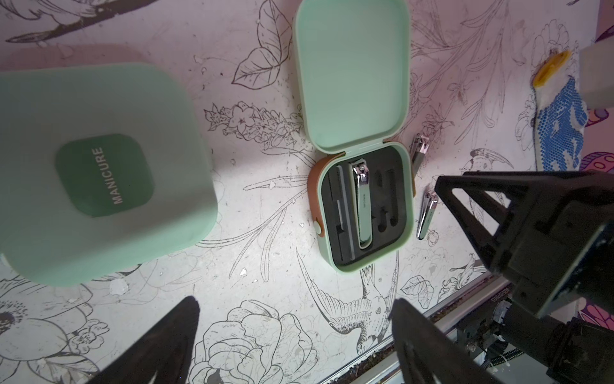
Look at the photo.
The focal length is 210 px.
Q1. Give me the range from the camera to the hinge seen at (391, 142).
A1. ~20.6cm

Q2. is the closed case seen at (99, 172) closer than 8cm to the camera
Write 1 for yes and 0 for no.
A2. 0

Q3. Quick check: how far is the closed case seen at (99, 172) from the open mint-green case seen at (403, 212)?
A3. ~25.4cm

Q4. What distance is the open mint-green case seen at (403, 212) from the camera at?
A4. ~23.2cm

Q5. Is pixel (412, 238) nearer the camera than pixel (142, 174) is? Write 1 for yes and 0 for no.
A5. 0

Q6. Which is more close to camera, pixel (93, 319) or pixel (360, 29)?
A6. pixel (93, 319)

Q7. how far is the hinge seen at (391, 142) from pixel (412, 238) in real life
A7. ~12.4cm

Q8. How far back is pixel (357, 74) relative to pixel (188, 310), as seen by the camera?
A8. ~11.2cm

